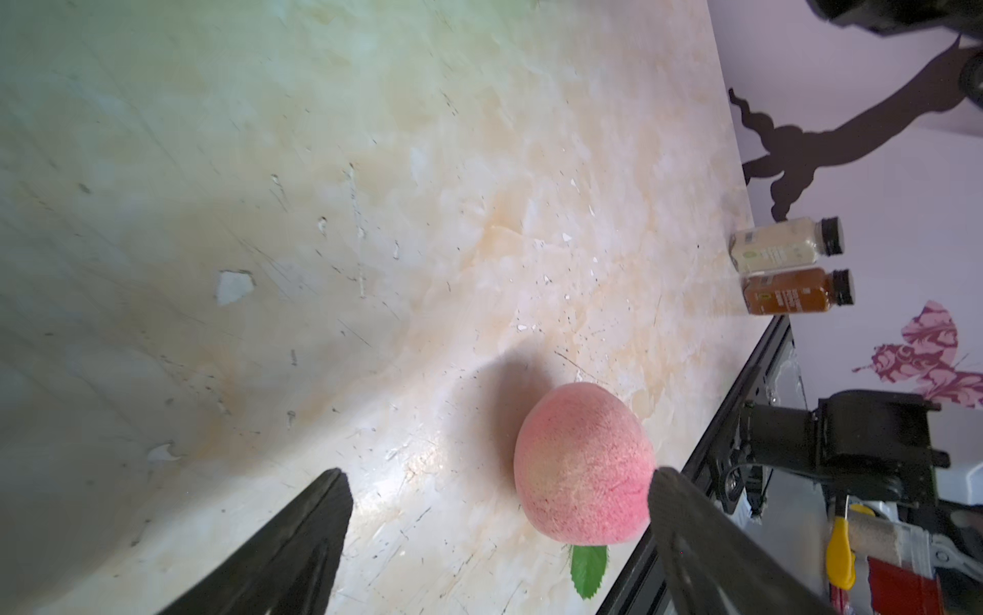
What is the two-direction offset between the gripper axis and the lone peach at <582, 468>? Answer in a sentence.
It's 1.5 in to the right and 1.8 in down in the gripper's frame.
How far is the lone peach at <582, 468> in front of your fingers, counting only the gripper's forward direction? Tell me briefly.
1.7 in more.
